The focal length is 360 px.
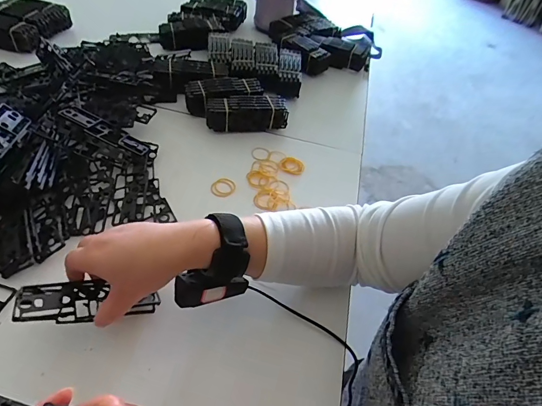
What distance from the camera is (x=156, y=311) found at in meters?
0.372

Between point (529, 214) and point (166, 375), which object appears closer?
point (529, 214)

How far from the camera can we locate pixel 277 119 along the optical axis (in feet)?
1.918

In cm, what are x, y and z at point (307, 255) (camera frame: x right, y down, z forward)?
(3.7, 5.3, 35.6)

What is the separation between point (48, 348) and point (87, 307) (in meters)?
0.050

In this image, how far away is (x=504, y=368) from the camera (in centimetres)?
19.4

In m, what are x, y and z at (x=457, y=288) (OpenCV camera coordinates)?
(0.128, 0.059, 0.245)

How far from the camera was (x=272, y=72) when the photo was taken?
663 millimetres

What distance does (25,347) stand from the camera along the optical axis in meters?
0.337

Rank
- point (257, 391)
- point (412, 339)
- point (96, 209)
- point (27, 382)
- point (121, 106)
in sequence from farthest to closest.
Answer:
point (121, 106)
point (96, 209)
point (257, 391)
point (27, 382)
point (412, 339)

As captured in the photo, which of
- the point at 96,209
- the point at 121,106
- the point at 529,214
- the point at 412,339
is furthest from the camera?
the point at 121,106

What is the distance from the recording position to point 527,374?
0.602ft

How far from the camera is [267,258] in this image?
0.347 m

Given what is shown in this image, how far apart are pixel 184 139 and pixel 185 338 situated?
11.91 inches

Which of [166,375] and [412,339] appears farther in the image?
[166,375]

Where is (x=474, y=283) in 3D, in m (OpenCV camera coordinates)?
(0.133, 0.053, 0.235)

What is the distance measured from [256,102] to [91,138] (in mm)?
253

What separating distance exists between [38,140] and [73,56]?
263 mm

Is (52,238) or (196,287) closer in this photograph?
(196,287)

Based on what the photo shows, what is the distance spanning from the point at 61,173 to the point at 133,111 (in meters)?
0.147

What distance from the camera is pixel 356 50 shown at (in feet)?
2.541

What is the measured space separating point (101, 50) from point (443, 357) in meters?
0.680

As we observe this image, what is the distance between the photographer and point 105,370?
0.348 metres
